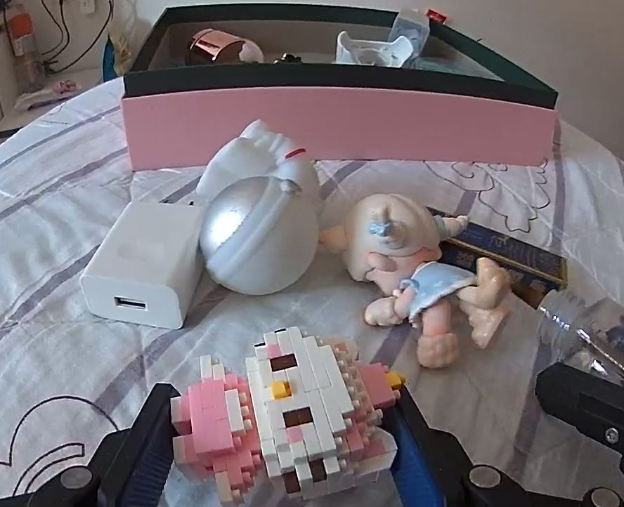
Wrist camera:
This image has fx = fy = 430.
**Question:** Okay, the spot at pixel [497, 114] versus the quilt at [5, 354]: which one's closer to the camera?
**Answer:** the quilt at [5, 354]

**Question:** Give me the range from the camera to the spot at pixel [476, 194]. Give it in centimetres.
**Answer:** 24.0 centimetres, roughly.

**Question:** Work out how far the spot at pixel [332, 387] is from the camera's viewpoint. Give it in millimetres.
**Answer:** It's roughly 91 millimetres from the lens.

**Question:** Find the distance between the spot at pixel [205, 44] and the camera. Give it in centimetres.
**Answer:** 30.6 centimetres from the camera.

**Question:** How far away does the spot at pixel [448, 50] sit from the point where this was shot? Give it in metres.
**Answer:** About 0.382 metres from the camera.

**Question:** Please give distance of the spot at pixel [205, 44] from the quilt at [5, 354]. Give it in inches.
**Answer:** They're about 10.7 inches apart.

